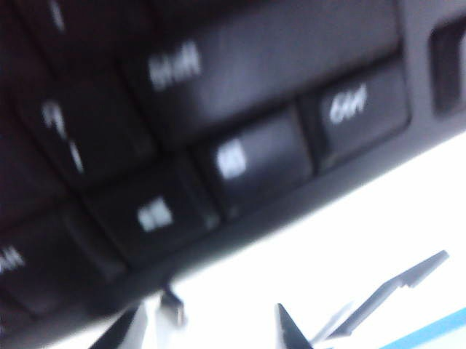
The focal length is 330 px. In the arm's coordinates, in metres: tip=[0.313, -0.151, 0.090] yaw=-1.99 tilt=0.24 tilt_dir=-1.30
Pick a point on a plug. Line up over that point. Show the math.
Plug: at (171, 306)
Spot straight below the gripper: (205, 292)
Gap right in the image ≈ -0.010 m
Gap up in the image ≈ 0.000 m
Image right, in the arm's axes = (cos(yaw), sin(yaw)) = (cos(-1.99), sin(-1.99)) = (-0.407, -0.913)
Image up, in the arm's axes = (-sin(yaw), cos(yaw)) = (0.913, -0.407)
Move = gap right × image right + gap up × image up = -0.010 × (-0.407, -0.913) + 0.000 × (0.913, -0.407) = (0.004, 0.009) m
Target = tip + move = (0.313, -0.151) + (0.004, 0.009) = (0.317, -0.142) m
Length of the move = √(0.004² + 0.009²) = 0.010 m
Lined up to begin with (within 0.02 m)? 0.010 < 0.02, so yes
